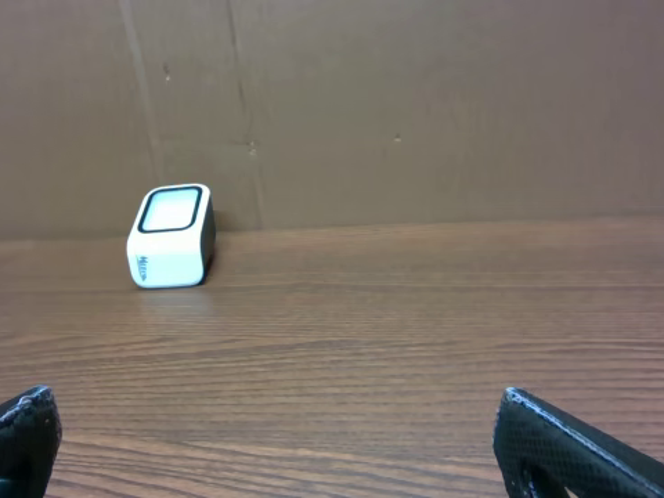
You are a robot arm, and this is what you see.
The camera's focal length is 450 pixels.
The small white box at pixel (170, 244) lies roughly 437 mm from the fingertips.
